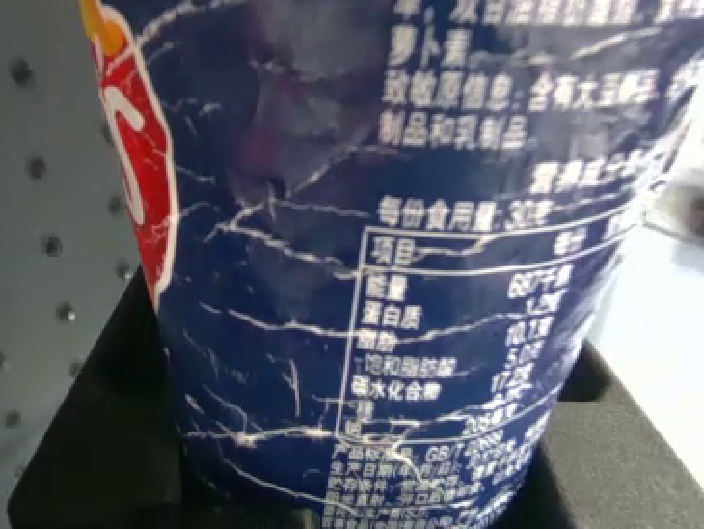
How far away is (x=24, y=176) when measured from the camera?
5.53 inches

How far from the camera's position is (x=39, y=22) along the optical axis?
136mm

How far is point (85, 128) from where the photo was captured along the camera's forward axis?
0.154m

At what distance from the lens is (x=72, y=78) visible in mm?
147

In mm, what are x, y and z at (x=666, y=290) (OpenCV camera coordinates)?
(176, 14, 382)

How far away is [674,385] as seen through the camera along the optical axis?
0.336 metres

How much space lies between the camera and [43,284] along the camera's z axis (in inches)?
6.29

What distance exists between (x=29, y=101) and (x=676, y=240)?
1.276 feet

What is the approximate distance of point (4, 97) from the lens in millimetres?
131

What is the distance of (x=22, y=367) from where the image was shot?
164 millimetres

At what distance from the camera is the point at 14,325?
0.511 ft

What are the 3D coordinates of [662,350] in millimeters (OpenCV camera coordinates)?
(159, 44, 351)

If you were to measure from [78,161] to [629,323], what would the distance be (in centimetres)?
30.1

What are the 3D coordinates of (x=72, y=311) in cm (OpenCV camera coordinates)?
(-8.1, 1.4, 17.5)
